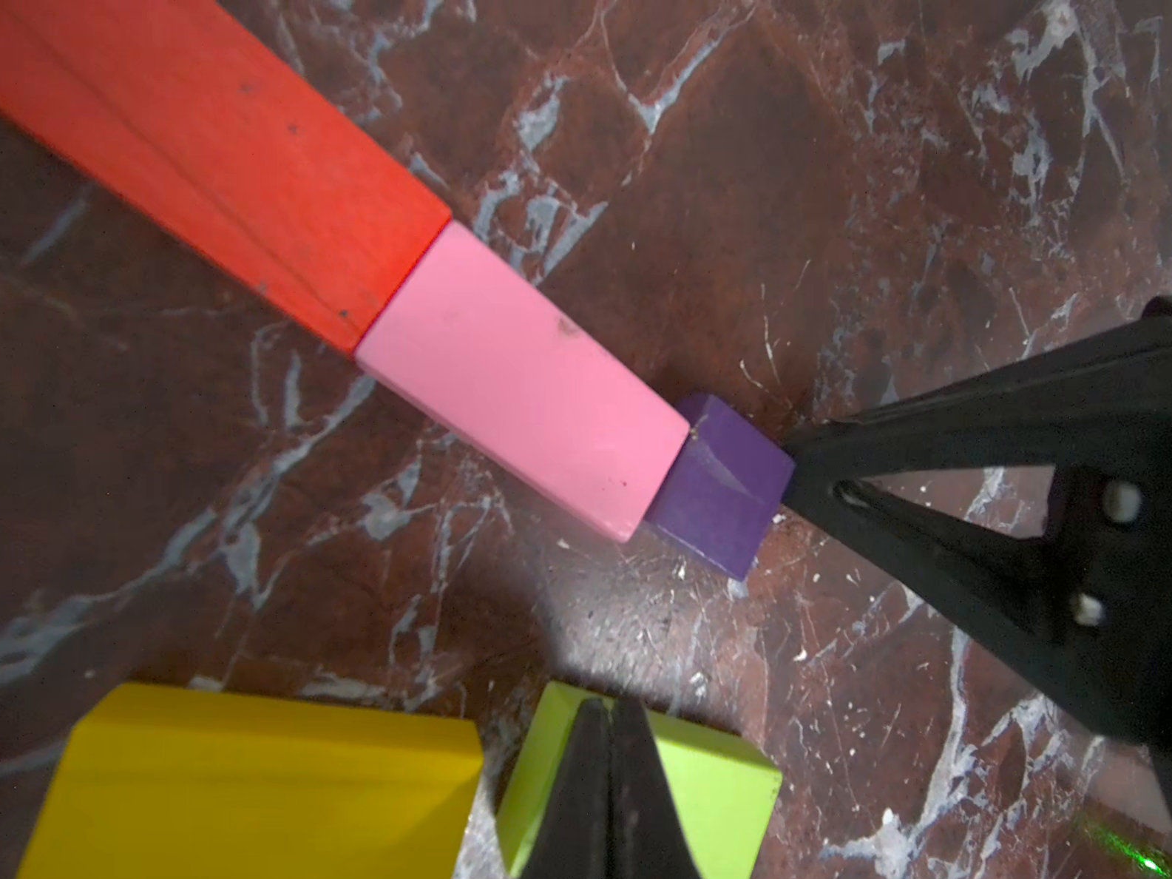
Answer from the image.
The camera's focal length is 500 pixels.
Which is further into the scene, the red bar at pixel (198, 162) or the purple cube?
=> purple cube
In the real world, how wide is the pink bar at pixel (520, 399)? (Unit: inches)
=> 1.1
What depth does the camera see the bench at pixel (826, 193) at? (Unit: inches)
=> 5.6
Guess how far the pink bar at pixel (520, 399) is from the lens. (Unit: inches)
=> 3.6
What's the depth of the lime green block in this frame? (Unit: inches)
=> 4.4
